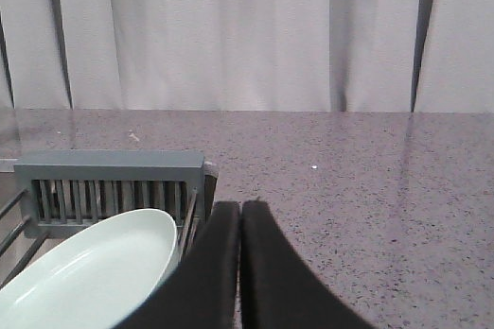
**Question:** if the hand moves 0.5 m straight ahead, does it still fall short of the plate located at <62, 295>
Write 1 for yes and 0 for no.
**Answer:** 0

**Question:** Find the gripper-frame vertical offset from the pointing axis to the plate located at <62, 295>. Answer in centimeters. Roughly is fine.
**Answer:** down by 19

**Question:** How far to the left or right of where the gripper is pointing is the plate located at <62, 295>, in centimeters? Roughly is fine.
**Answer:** left by 13

